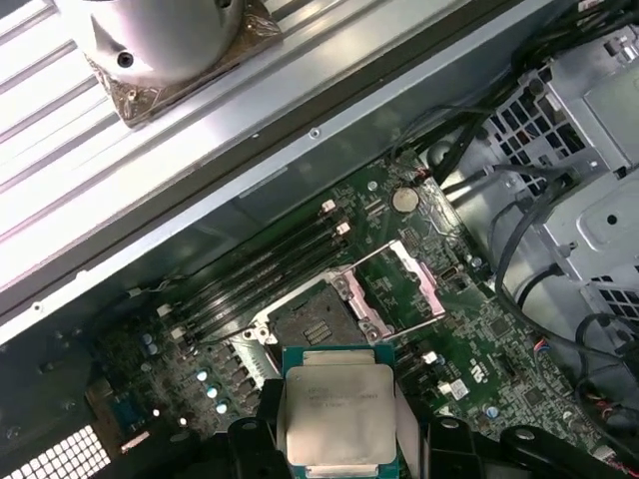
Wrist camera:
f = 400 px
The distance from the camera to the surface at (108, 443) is 11 inches.
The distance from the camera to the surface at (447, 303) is 12 inches.
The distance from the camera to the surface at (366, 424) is 6 inches.
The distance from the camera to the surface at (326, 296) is 12 inches.
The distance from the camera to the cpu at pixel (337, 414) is 6 inches.
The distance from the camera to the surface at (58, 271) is 7 inches.
